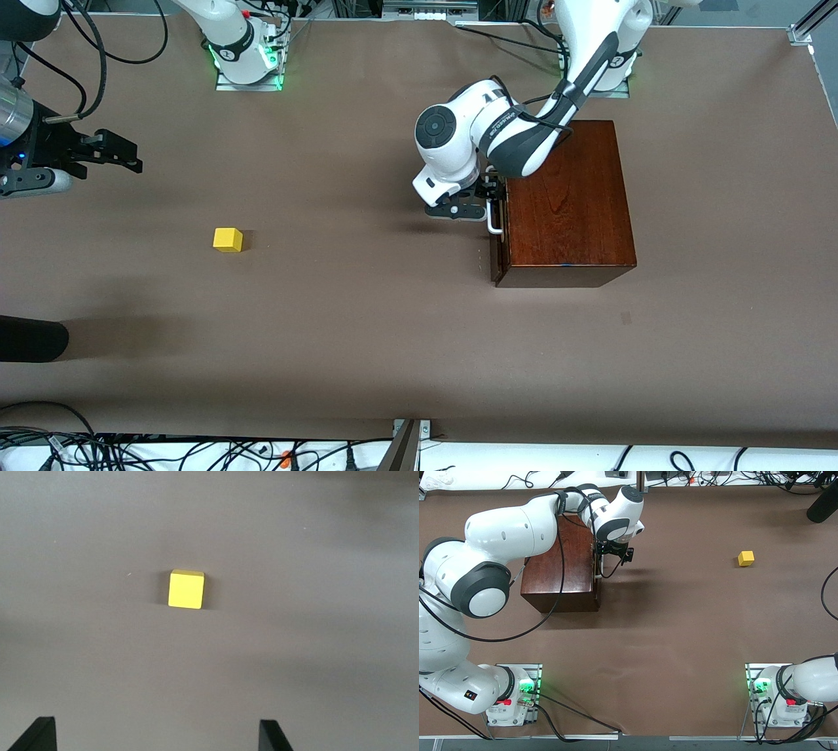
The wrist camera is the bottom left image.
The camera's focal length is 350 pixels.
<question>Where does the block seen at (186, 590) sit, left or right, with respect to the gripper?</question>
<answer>Right.</answer>
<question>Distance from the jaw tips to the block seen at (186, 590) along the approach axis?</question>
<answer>35.7 centimeters.</answer>
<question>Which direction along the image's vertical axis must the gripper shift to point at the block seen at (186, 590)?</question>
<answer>Up.</answer>
